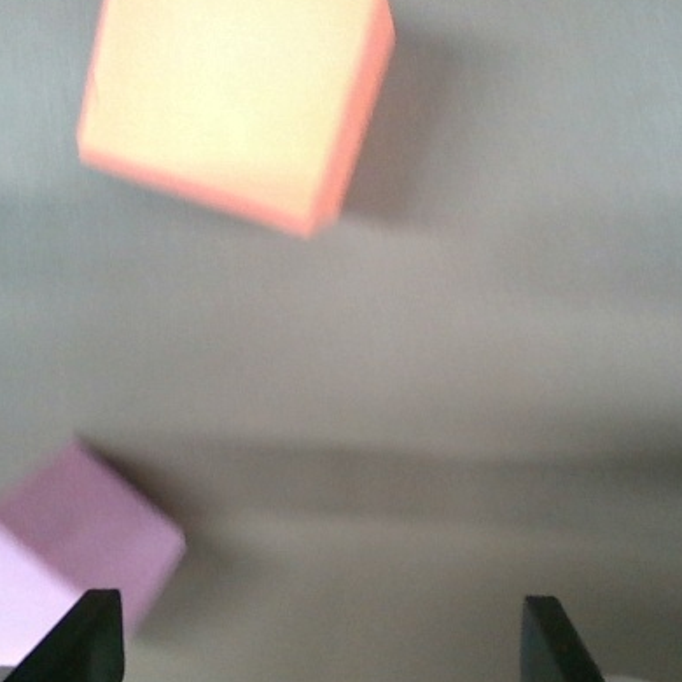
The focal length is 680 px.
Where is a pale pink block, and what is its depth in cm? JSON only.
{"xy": [93, 530], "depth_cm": 23.1}
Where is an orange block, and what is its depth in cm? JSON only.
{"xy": [242, 58], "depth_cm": 16.2}
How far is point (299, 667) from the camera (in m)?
0.277
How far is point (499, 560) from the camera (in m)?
0.255
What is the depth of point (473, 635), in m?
0.265
